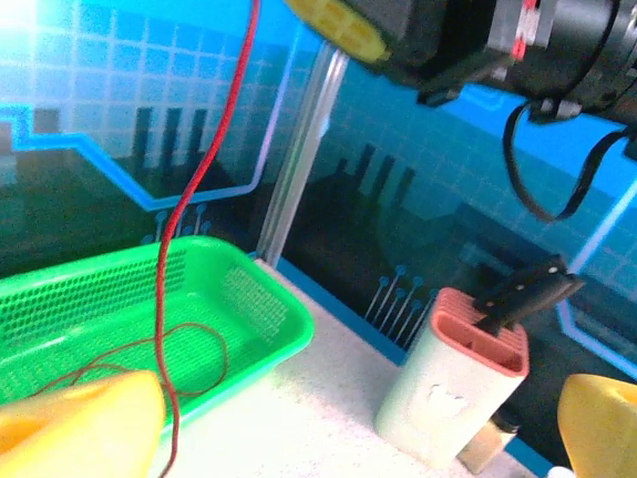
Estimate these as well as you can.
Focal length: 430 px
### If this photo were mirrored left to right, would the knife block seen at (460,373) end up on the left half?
yes

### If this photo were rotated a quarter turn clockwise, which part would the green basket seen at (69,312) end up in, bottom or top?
top

